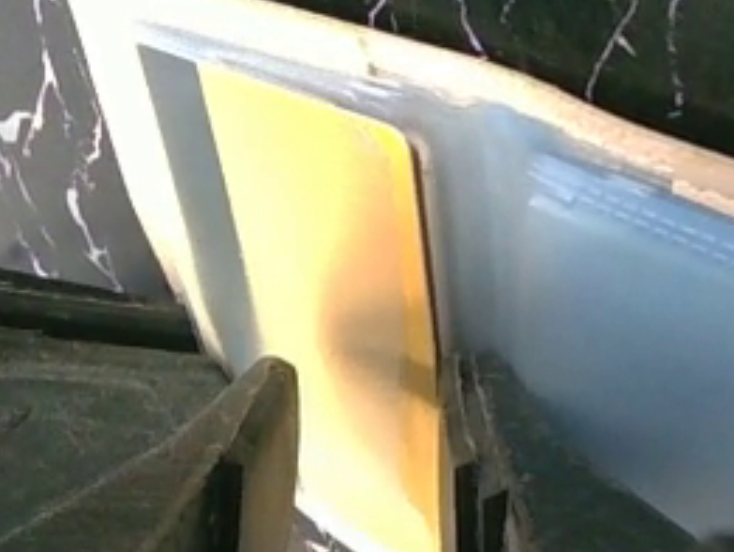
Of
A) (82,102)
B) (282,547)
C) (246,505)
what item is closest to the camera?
(246,505)

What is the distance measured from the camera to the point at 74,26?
0.627 feet

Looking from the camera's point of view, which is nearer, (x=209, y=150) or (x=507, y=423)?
(x=507, y=423)

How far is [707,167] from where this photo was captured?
105 millimetres

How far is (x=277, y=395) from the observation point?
133 millimetres

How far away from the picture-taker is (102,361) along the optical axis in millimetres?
177

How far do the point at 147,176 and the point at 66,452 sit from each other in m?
0.046

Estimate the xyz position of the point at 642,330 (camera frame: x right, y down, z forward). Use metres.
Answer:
(0.030, 0.006, 0.120)

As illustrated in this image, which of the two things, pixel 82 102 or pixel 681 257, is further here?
pixel 82 102

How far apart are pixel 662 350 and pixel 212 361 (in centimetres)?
9.1

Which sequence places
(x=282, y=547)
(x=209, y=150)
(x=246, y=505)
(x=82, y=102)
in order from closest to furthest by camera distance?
1. (x=246, y=505)
2. (x=282, y=547)
3. (x=209, y=150)
4. (x=82, y=102)

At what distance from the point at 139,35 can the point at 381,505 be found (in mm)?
81

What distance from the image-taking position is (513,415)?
11.5 cm

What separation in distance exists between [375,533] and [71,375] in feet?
0.180

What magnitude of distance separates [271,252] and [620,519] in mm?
88

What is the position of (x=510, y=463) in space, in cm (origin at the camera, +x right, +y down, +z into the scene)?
(1.3, 1.7, 9.9)

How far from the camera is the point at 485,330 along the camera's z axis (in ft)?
0.460

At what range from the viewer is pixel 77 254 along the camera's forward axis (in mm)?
240

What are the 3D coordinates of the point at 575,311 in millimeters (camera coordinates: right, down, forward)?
(24, 4, 126)

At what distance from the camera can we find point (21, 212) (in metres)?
0.251

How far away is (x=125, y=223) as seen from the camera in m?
0.214

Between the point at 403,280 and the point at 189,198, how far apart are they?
4.3 cm

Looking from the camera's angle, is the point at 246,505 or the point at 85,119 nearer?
the point at 246,505
